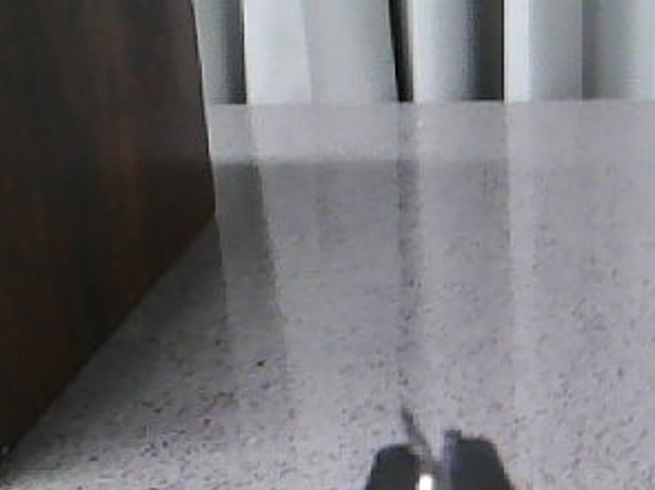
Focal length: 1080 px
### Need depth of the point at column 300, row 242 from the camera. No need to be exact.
511 mm.

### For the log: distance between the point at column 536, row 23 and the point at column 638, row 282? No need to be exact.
340 mm.

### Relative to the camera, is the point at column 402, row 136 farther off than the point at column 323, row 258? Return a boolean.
True

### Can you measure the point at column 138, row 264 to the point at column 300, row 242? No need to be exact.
86 mm.

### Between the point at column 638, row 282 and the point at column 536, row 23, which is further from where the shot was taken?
The point at column 536, row 23.

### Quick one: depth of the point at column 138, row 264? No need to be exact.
455 mm.

